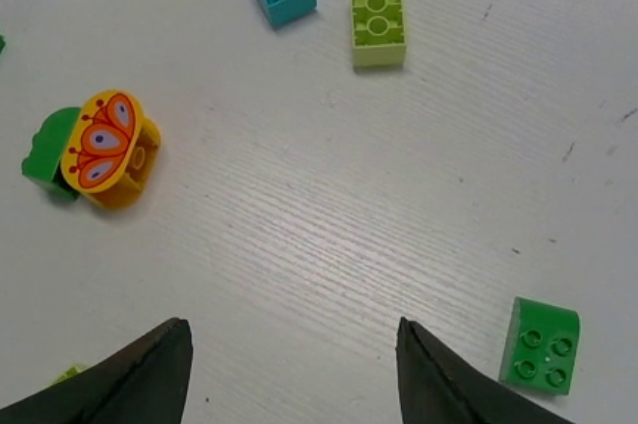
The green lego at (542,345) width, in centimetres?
About 3.4 cm across.
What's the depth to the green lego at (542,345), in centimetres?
Estimated at 29.7 cm.
